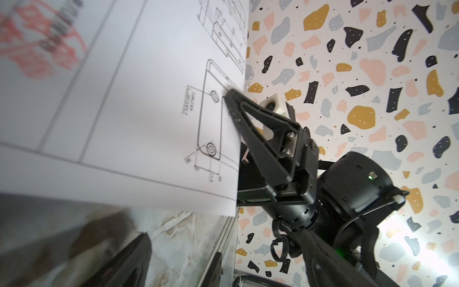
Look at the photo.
**How far must the jaws travel forward to reach the level of the drawing sheet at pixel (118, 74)?**
about 0.4 inches

**Are the gripper fingertips closer than 3 inches to the red stamp?**
no

**Estimate the sideways and vertical offset of the drawing sheet from the gripper's line of sight.**
left 1.7 inches and up 3.3 inches

